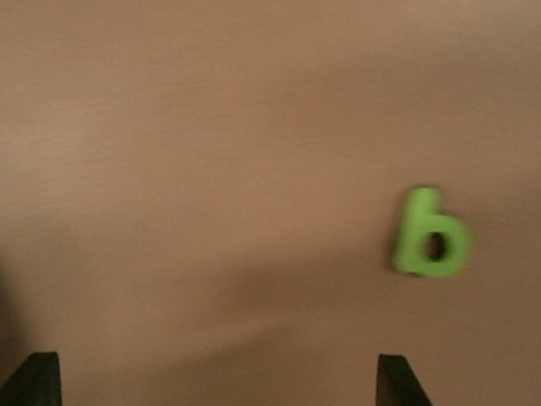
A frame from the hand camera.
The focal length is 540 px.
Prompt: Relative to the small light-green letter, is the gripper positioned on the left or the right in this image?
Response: left

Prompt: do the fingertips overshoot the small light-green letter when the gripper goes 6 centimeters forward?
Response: yes

